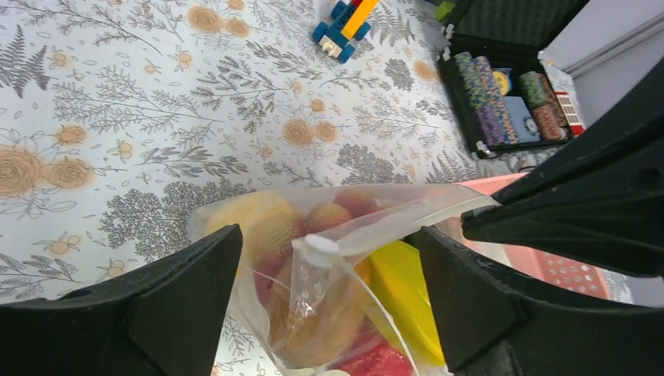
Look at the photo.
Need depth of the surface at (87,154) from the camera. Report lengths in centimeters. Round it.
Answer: Looks like 32cm.
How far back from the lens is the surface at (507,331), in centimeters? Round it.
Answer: Its depth is about 8cm.
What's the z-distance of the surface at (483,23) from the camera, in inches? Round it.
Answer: It's 23in away.
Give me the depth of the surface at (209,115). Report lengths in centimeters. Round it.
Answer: About 38cm from the camera.
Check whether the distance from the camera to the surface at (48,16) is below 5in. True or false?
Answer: False.
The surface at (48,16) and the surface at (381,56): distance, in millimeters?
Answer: Best guess: 425mm.
